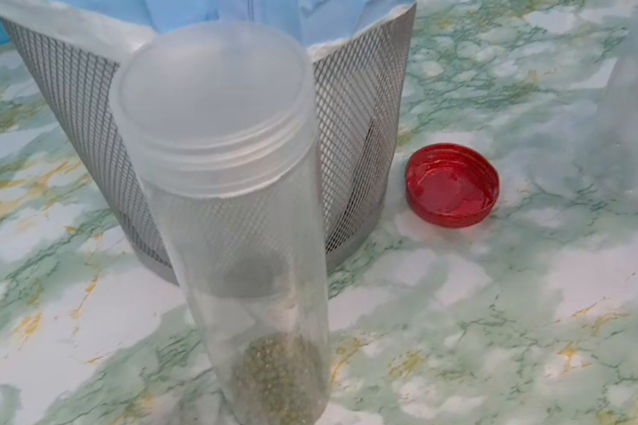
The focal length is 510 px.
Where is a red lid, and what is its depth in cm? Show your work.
Position in the image: (449, 174)
Edges: (407, 185), (499, 185)
Size in the image = 499 - 407 = 92 px
Physical size ≈ 6.2 cm
Distance = focal length · physical size / size in the image = 510 · 6.2 / 92 = 34.4 cm
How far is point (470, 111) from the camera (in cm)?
41.5
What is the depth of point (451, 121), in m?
0.409
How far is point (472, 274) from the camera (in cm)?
32.1
